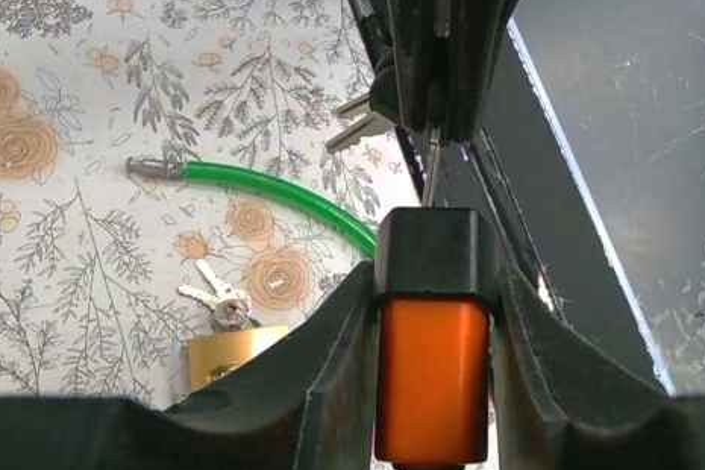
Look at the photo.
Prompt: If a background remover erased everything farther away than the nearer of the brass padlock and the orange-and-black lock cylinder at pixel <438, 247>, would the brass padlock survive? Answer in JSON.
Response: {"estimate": "no"}

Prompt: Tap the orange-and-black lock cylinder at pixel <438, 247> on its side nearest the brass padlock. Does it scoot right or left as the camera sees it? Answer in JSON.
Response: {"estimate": "right"}

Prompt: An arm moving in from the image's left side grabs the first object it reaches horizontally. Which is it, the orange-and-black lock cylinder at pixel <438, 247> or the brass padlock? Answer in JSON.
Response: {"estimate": "the brass padlock"}

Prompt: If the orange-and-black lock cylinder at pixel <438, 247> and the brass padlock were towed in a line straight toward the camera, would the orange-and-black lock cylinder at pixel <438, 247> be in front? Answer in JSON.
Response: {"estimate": "yes"}

